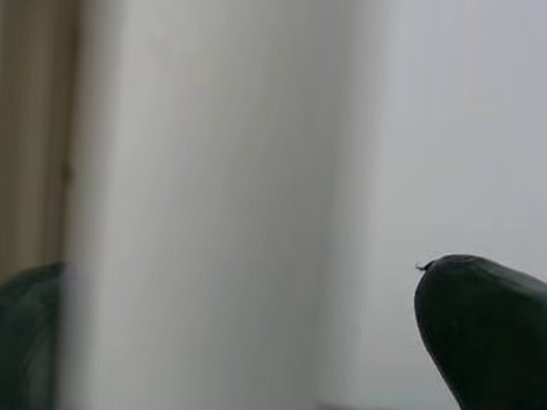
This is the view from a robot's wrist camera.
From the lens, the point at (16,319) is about 64 millimeters away.
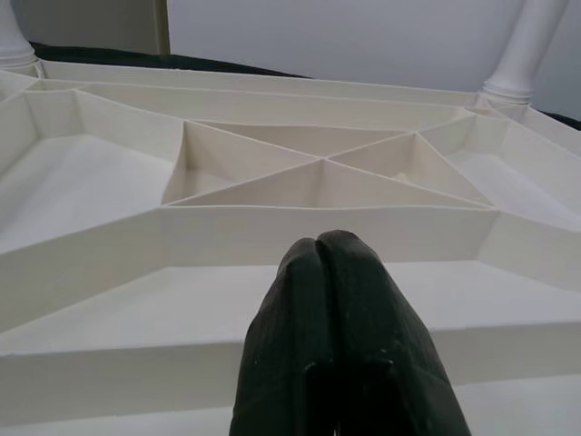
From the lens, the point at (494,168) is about 273 millimeters away.
